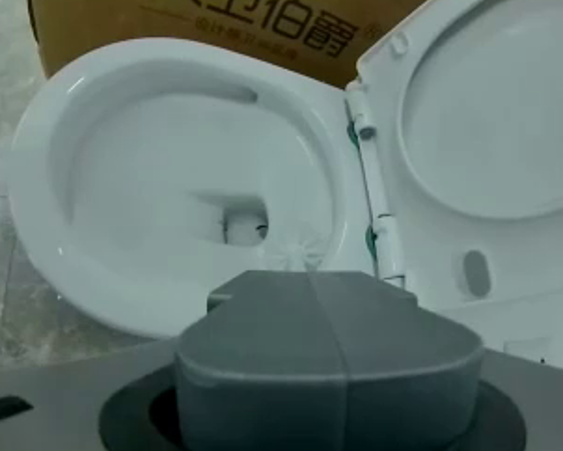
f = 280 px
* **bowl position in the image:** column 96, row 224
